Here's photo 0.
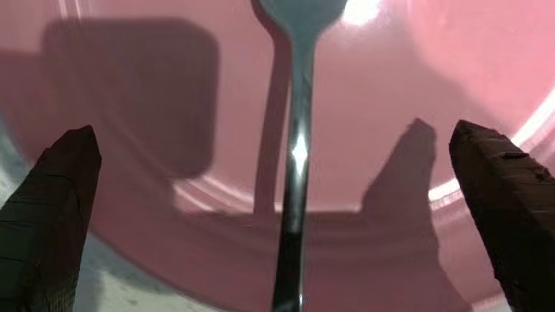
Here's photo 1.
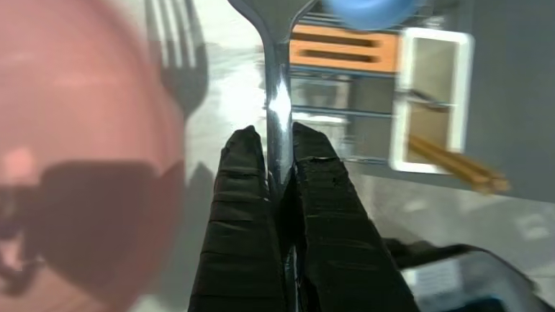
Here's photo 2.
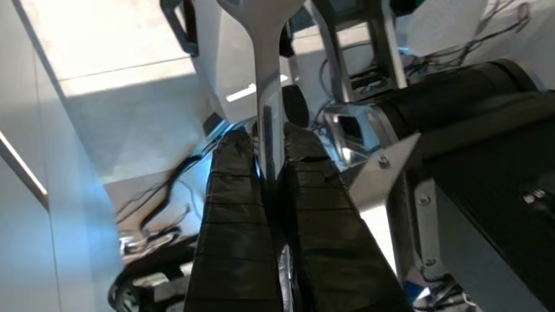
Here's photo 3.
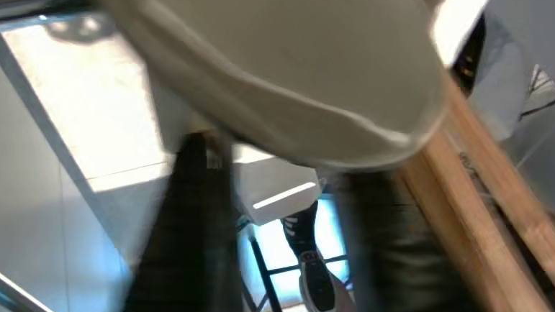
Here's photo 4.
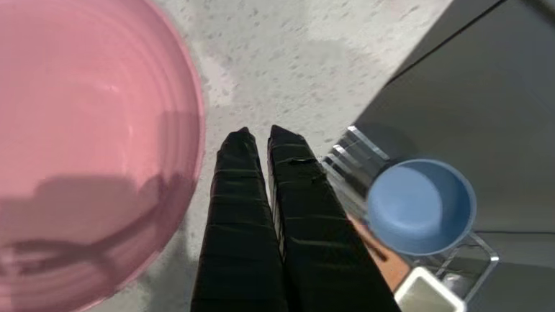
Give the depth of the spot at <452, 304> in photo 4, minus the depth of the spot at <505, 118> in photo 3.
-23.7 cm.
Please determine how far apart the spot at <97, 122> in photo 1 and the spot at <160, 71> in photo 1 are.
3.7 cm.
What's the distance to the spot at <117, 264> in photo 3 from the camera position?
118.9 cm.
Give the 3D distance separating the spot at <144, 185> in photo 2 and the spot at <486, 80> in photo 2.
128.3 cm.
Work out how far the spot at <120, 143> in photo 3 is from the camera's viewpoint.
98.9 cm.
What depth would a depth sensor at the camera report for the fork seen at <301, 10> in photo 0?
12.3 cm.
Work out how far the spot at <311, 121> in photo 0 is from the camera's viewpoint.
12.8 cm.
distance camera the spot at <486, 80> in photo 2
50.0 cm.
